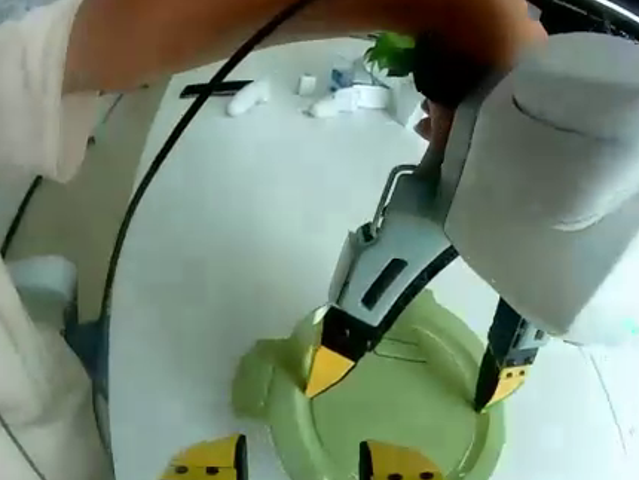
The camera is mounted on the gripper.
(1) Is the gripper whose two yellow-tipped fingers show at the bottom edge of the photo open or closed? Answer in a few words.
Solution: It is open.
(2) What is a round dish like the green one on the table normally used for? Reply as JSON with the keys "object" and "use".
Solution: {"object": "green dish", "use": "holding or serving food"}
(3) Say which is more distant from the camera: the spot at pixel (162, 127) or the spot at pixel (306, 376). Tell me briefly.
Solution: The spot at pixel (162, 127).
(4) farther from camera: the spot at pixel (477, 341) or the spot at (419, 439)? Tell me briefly.
Solution: I think the spot at pixel (477, 341).
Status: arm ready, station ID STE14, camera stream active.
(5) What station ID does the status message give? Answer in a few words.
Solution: STE14
(6) What is the depth value of the spot at pixel (314, 235)? Tell me briefly.
Solution: 36.3 centimeters.
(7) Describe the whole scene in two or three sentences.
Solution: A large grey and white gripper with yellow and black tips reaches over a round green item on a white table, with a person's arm across the top of the view. Some small white objects, a dark bar and green leaves are near the far side of the table. A black cable runs down the left side, and a brownish floor is visible beyond the table's edge.
